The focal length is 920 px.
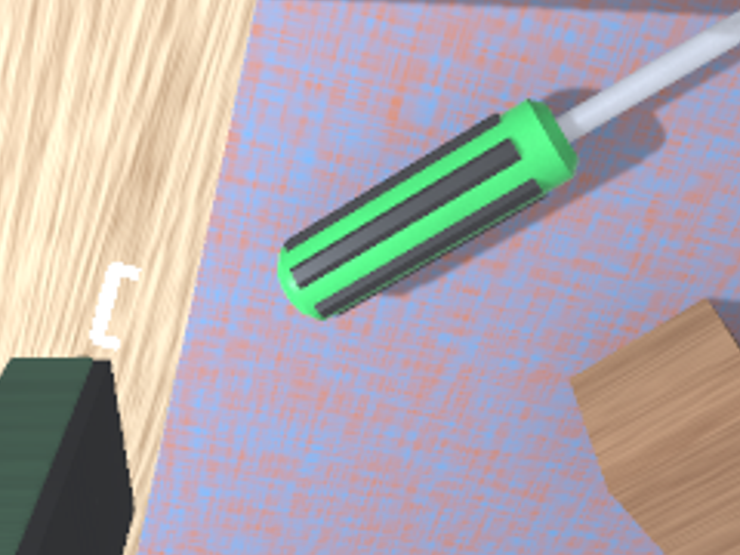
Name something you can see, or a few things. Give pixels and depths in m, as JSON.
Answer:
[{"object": "cube", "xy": [682, 439], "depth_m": 0.212}, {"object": "screwdriver", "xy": [473, 183], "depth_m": 0.197}]

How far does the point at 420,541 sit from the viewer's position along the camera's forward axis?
0.929 feet

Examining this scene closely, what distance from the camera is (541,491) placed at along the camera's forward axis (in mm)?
274

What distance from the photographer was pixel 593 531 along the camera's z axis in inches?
11.15

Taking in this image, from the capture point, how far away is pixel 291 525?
10.95 inches
